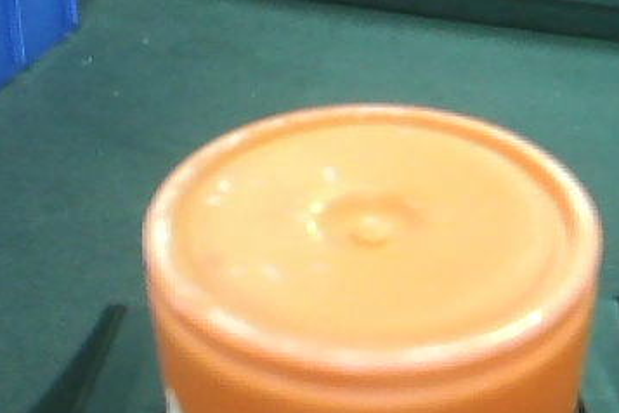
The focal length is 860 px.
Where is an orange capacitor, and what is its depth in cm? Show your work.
Pixel: (375, 259)
Opposite edges: (156, 336), (588, 336)
Size in the image = 588 − 156 = 432 px
Physical size ≈ 4.2 cm
Depth = focal length × physical size / size in the image = 860 × 4.2 / 432 = 8.4 cm
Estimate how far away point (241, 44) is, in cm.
89.1
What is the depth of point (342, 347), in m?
0.076
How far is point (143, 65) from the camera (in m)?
0.832
